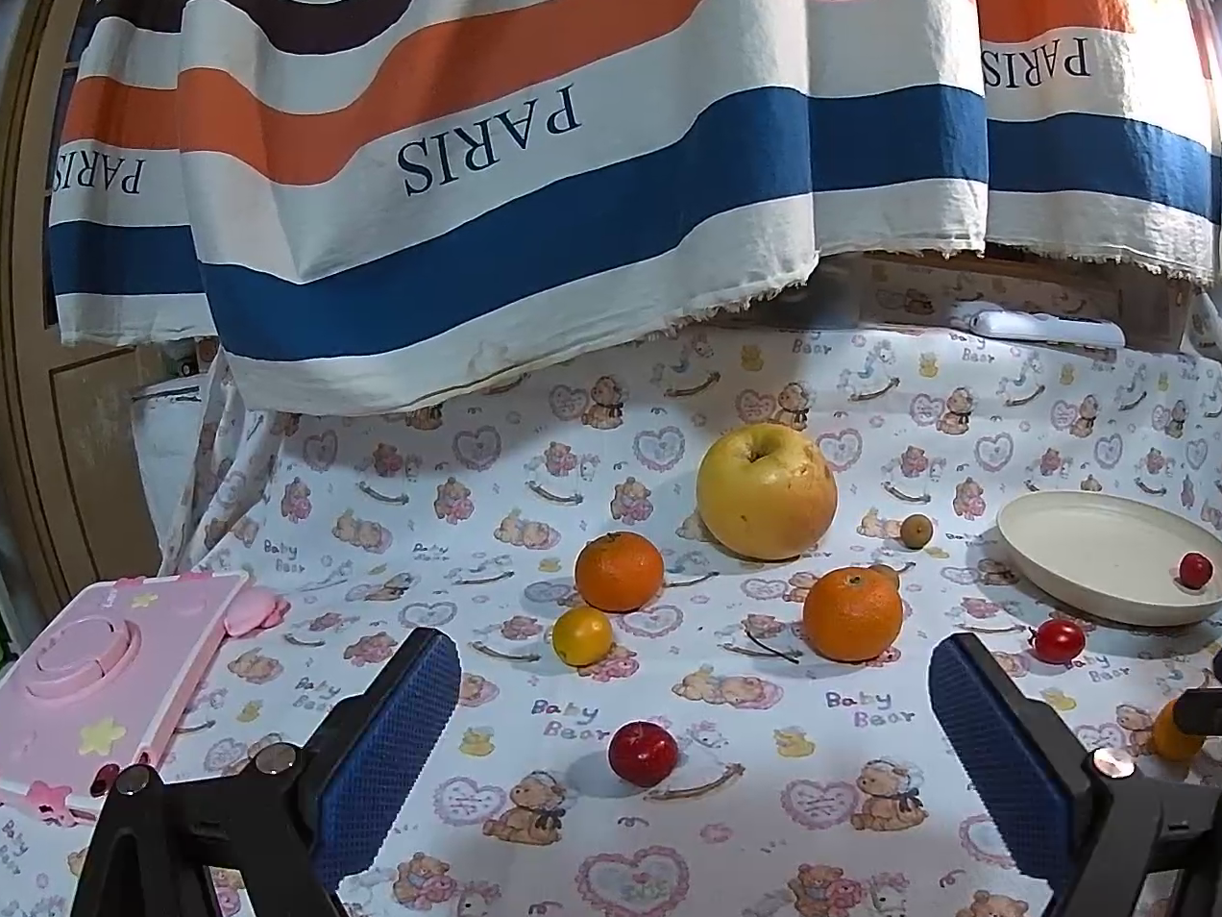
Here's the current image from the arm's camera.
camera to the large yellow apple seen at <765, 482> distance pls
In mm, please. Estimated at 348 mm.
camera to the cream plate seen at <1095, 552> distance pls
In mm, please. Estimated at 349 mm.
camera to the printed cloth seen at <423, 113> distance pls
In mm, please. Estimated at 292 mm.
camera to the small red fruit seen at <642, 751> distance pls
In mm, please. Estimated at 197 mm.
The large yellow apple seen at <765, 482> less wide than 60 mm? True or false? False.
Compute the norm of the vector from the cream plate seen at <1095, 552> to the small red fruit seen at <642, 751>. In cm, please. They're about 34.8 cm apart.
